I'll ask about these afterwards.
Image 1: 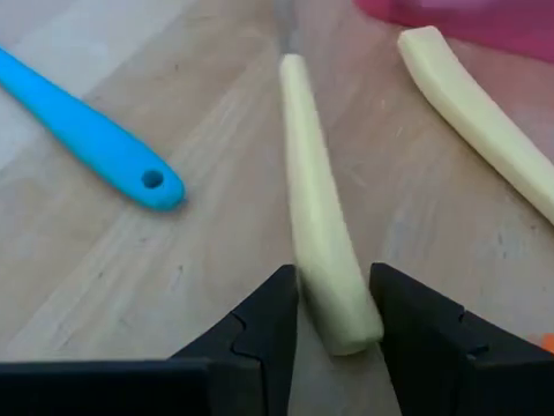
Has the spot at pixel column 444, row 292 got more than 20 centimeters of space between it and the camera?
no
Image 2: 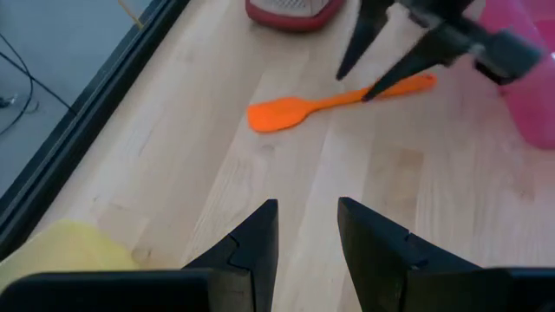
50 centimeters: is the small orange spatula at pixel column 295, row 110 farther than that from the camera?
no
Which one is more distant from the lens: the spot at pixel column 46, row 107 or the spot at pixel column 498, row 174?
the spot at pixel column 46, row 107
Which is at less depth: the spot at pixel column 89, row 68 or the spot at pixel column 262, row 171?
the spot at pixel column 262, row 171
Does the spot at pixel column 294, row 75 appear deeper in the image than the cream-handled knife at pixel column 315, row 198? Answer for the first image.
yes
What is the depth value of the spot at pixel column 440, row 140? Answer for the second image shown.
around 27.3 centimeters
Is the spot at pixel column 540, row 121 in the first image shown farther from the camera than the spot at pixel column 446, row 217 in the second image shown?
no
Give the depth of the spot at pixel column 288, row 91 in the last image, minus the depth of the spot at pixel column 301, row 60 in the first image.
16.5 centimeters
